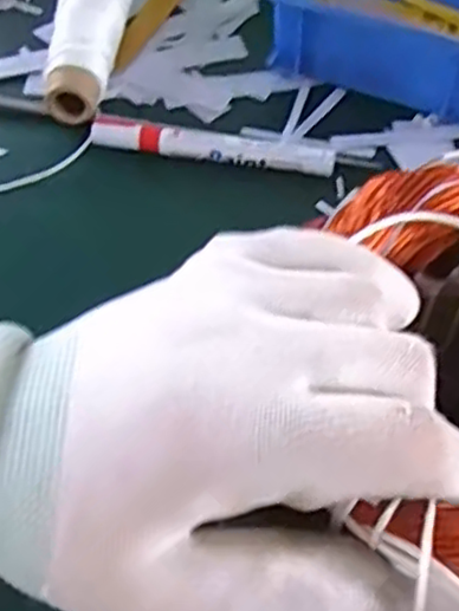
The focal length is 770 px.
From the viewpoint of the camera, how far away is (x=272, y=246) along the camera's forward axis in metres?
0.210

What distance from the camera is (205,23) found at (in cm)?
54.7

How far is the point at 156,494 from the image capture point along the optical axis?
0.552 feet

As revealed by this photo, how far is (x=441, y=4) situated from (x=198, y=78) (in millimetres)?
165

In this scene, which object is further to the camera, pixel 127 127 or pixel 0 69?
pixel 0 69

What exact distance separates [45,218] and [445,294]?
27.9 centimetres

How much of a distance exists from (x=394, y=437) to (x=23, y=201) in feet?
1.129

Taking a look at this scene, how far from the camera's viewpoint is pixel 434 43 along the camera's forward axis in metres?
0.455

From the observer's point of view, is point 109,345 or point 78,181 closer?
point 109,345

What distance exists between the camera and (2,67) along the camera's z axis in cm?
51.9

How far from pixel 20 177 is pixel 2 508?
31.4 cm

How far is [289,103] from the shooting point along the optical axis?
500 mm

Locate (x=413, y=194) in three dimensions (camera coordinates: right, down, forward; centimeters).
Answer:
(5.5, -3.3, 23.8)

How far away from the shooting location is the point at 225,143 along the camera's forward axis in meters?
0.453

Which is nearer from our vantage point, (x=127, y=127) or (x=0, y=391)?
(x=0, y=391)

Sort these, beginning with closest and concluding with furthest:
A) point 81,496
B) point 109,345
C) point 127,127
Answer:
point 81,496, point 109,345, point 127,127

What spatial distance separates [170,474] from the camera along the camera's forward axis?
0.548 feet

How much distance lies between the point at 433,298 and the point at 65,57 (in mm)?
298

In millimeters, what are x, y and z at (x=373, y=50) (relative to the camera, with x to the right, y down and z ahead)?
(85, -151, 472)

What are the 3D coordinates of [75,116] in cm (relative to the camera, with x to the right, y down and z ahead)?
(-9.4, -11.4, 47.0)

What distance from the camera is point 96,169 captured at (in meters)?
0.465

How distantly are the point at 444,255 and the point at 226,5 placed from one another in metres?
0.365

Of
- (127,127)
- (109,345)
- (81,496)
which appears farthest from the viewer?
(127,127)
